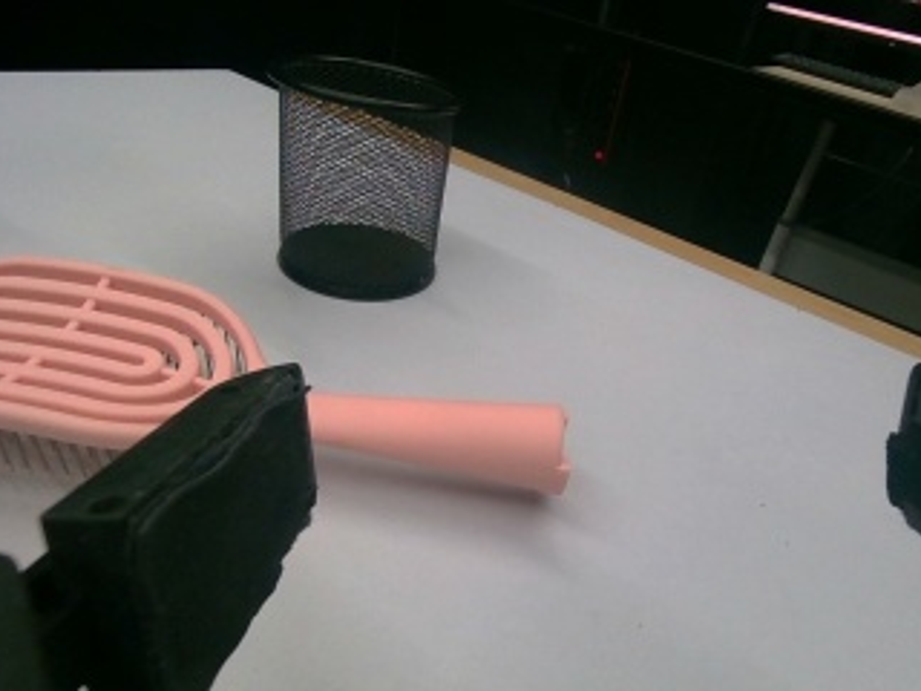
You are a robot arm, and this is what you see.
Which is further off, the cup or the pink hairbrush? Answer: The cup
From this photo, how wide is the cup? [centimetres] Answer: 7.7 centimetres
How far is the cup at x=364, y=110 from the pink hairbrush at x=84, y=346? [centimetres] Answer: 14.3 centimetres
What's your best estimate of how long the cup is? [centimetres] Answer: 12.7 centimetres
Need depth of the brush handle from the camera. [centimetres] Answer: 20.1 centimetres
